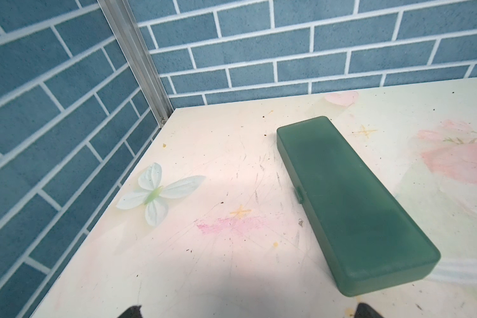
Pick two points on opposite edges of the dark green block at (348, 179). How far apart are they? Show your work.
True size ~ 18.7 cm
Edges: (321, 116), (395, 285)
Size in the image = sqrt((395 - 321)**2 + (285 - 116)**2) = 184 px
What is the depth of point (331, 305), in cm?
16.1
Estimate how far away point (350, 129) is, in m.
0.292
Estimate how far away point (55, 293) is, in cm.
21.0
